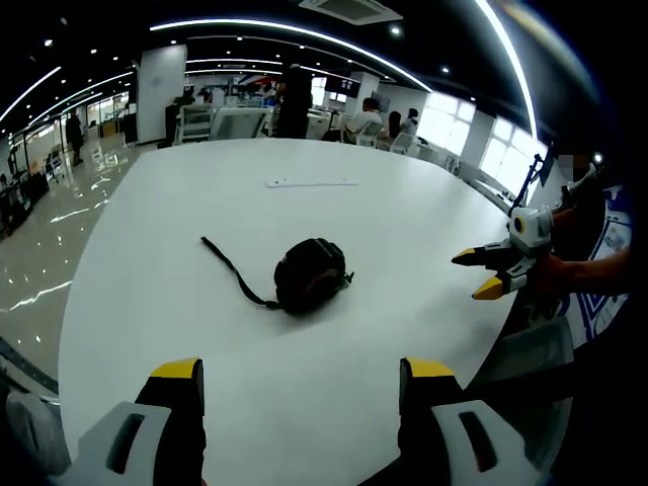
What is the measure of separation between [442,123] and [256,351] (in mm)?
6310

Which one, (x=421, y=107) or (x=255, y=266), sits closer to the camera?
(x=255, y=266)

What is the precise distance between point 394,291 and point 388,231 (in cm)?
17.5

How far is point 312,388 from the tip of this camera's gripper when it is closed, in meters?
0.11

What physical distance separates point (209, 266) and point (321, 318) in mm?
178

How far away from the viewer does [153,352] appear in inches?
7.12

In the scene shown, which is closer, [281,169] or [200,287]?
[200,287]

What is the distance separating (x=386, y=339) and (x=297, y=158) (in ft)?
2.24

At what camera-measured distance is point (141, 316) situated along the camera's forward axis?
207 mm

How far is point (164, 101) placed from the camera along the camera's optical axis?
3182 mm

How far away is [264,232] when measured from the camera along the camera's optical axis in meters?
0.37

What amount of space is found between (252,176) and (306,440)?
585 mm

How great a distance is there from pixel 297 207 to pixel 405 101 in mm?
6724

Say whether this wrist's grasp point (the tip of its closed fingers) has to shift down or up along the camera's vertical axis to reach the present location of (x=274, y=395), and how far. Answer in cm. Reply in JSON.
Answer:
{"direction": "down", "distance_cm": 8.2}

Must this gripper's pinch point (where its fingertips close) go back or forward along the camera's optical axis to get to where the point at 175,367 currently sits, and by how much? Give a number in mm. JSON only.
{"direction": "back", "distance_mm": 42}

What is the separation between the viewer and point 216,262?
0.989ft

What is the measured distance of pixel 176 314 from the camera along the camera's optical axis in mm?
226

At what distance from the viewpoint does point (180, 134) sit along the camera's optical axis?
2.59 m

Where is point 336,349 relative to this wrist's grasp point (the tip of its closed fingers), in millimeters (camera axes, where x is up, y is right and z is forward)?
(-50, 27, 119)

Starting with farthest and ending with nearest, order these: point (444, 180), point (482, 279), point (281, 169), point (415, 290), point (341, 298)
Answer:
1. point (444, 180)
2. point (281, 169)
3. point (482, 279)
4. point (415, 290)
5. point (341, 298)

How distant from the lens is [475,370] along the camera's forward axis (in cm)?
22.1

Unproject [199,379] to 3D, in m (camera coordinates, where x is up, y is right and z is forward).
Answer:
(-0.055, -0.050, 0.076)

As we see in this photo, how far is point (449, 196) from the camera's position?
808mm

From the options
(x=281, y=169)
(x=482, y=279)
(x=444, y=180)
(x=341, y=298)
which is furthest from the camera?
(x=444, y=180)

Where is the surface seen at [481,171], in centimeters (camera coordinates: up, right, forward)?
(199.8, 399.1, 352.0)

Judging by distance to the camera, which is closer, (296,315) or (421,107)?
(296,315)

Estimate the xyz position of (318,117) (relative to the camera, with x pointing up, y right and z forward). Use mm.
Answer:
(2285, 129, 2989)
